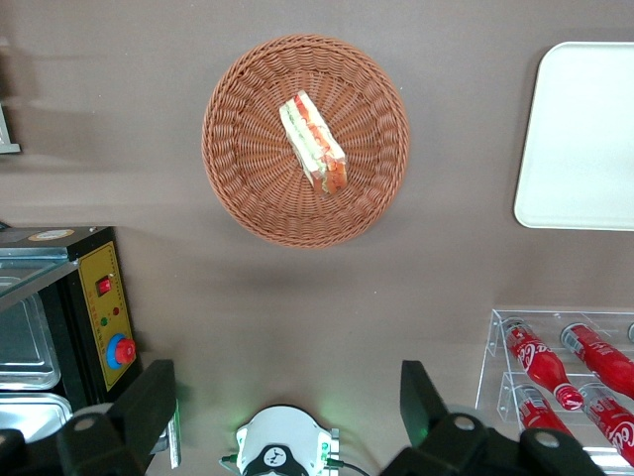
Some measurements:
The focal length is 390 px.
[request] From a fixed spot the same distance from both, which of the sandwich or the round reddish-brown basket at (x=249, y=149) would need less zoom to fill the frame?
[reply] the round reddish-brown basket
[request] If the round reddish-brown basket at (x=249, y=149) were tagged 'small' and the sandwich tagged 'large', would the tags be wrong?
[reply] yes
